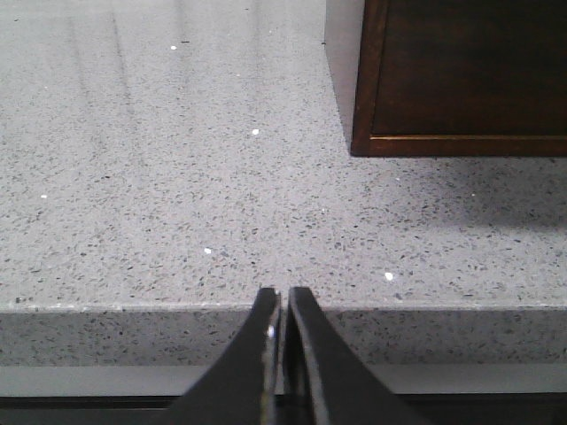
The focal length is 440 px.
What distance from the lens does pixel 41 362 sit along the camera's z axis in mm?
198

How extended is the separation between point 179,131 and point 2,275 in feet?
0.508

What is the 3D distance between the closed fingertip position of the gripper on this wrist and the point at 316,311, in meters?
0.023

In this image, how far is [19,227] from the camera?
228 millimetres

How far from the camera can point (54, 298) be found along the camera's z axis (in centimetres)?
18.8

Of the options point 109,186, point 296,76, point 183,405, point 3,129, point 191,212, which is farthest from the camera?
point 296,76

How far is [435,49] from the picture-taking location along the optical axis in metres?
0.244

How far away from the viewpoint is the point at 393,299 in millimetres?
184

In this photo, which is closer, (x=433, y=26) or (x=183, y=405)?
(x=183, y=405)

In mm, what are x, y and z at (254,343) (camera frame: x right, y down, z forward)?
(-6, 28, 83)

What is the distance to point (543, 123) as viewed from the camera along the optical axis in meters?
0.267

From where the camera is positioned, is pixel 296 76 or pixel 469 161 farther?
pixel 296 76

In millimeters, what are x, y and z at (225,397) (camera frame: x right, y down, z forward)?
(-9, 31, 66)

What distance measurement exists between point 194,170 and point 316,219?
0.294 feet

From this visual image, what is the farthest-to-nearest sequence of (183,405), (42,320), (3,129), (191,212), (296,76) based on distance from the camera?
1. (296,76)
2. (3,129)
3. (191,212)
4. (42,320)
5. (183,405)

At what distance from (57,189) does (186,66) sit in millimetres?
230

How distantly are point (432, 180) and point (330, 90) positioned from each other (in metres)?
0.160

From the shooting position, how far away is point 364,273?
197 millimetres

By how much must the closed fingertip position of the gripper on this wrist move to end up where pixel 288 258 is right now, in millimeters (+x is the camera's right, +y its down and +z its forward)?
(2, -3, 89)

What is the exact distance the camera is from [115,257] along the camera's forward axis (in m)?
0.208

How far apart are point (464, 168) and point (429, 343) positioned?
121 millimetres

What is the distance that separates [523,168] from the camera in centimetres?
26.6

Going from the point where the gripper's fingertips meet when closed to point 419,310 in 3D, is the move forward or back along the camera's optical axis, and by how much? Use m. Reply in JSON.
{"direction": "forward", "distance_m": 0.065}

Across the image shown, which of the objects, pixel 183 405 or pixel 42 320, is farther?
pixel 42 320

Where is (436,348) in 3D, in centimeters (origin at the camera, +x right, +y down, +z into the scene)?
(6.6, 6.7, 19.2)

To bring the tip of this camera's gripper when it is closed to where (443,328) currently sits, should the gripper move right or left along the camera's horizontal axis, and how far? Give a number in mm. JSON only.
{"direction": "right", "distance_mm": 68}

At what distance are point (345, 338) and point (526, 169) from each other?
0.162 meters
